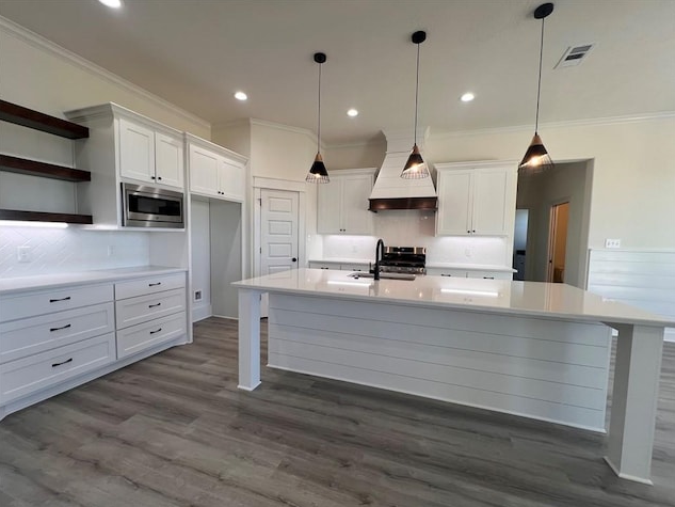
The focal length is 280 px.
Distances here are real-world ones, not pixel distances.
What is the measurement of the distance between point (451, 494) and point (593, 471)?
35.4 inches

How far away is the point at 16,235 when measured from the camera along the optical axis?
2400 millimetres

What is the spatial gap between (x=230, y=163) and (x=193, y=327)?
235cm

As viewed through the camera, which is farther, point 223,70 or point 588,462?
point 223,70

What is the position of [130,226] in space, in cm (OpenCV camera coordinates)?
(-201, -26, 275)

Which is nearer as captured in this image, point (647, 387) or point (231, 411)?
point (647, 387)

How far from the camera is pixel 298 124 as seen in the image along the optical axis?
4.35m

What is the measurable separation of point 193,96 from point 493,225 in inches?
174

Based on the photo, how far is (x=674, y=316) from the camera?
12.2 feet

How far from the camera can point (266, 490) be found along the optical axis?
1.48m

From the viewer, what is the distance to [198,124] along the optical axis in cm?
421

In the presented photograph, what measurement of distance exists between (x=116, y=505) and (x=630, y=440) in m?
2.73

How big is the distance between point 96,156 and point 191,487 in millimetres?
2917

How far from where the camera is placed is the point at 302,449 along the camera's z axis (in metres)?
1.77

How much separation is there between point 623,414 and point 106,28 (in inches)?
179

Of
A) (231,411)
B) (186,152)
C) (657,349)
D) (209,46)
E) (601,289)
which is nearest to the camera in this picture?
(657,349)

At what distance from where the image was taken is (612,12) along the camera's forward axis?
206 cm

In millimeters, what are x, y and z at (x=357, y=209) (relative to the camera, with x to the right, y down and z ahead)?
(351, -755, 4863)

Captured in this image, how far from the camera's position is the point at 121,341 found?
271 centimetres

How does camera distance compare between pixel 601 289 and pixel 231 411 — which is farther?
pixel 601 289

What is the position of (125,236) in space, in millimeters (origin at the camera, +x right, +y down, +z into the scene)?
(-2449, -199, 3272)

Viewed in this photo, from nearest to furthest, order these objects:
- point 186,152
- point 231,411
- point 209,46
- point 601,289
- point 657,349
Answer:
1. point 657,349
2. point 231,411
3. point 209,46
4. point 186,152
5. point 601,289

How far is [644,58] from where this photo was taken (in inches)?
102
